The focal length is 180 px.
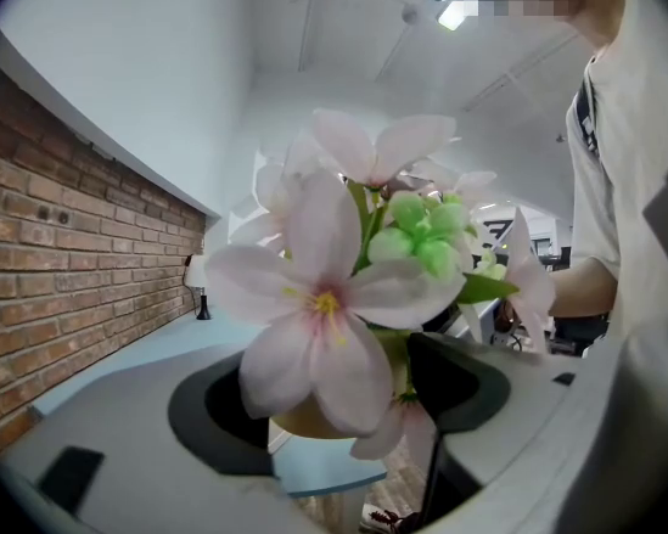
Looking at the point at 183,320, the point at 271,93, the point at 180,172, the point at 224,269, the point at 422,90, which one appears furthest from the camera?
the point at 422,90

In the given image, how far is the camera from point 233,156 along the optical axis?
117.8cm

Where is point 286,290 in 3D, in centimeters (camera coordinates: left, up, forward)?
(2.3, -1.1, 8.7)

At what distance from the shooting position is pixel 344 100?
1.420 meters

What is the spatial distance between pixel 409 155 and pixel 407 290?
75 millimetres

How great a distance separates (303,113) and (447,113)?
193.4 centimetres

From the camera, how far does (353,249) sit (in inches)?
3.48

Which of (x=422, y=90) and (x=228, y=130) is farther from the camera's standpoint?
(x=422, y=90)

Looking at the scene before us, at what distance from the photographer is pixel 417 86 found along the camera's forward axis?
5.225 ft

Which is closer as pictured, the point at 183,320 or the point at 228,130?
the point at 183,320

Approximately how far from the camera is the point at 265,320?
3.44 inches

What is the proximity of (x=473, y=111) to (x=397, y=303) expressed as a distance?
3447 millimetres

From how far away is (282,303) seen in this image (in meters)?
0.087

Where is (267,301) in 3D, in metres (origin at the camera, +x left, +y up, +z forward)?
(0.032, -0.017, 0.086)

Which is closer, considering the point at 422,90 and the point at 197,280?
the point at 197,280

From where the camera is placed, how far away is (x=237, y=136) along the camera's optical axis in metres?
1.183

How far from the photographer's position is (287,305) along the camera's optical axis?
88 mm

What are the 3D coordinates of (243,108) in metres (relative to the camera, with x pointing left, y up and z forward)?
(0.815, 1.388, 1.189)

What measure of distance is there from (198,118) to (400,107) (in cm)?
204.9

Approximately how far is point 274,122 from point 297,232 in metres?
1.789

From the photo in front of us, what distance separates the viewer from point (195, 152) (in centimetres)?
68.5

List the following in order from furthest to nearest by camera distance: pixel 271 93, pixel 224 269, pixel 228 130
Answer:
pixel 271 93 → pixel 228 130 → pixel 224 269

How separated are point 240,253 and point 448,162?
2.426 m
